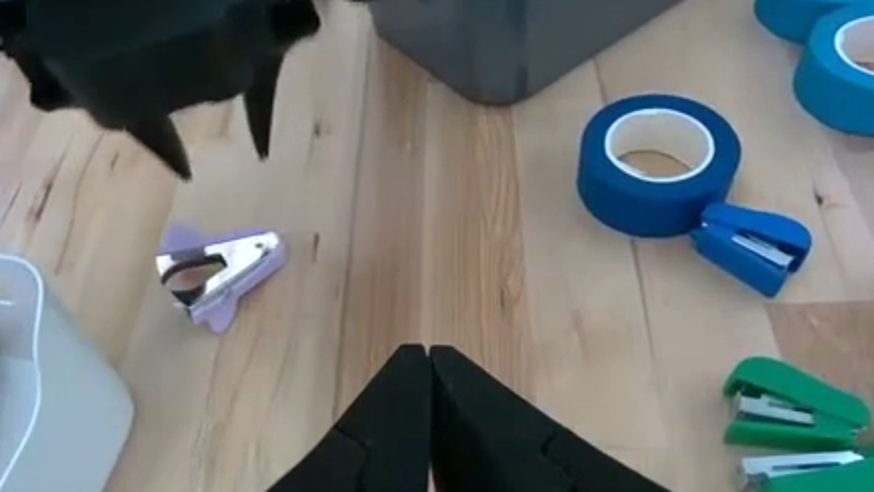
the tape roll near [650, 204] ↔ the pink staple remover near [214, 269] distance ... 185mm
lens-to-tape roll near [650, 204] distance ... 259mm
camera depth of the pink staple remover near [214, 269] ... 290mm
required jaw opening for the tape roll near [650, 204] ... 60mm
